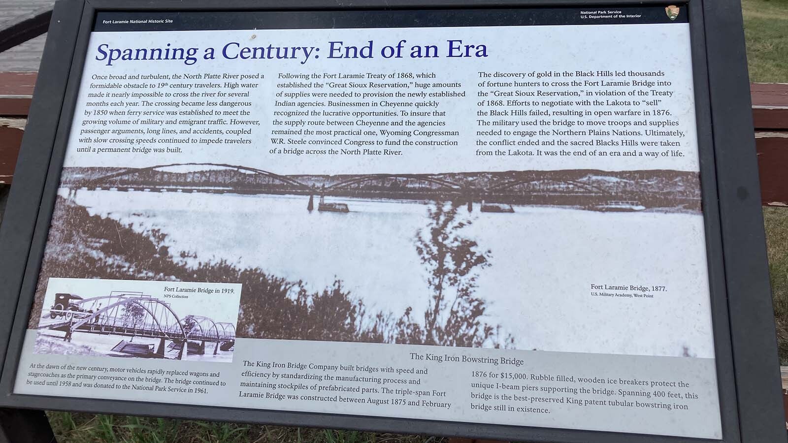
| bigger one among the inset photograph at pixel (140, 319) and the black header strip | black header strip |
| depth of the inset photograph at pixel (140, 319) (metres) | 0.737 |
